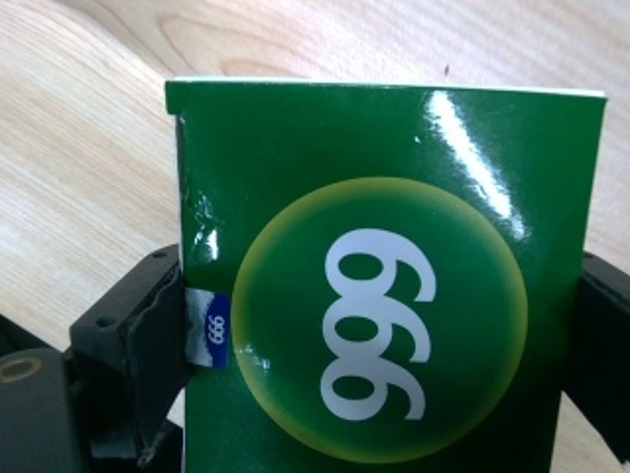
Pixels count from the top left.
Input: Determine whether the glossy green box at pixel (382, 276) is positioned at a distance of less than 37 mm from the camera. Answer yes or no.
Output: no
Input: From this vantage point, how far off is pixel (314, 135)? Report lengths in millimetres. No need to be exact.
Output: approx. 74 mm
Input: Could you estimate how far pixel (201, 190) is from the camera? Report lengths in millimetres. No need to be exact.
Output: approx. 77 mm
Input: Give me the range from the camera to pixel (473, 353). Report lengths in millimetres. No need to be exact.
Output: approx. 78 mm
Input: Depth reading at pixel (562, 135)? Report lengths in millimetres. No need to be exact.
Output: approx. 71 mm
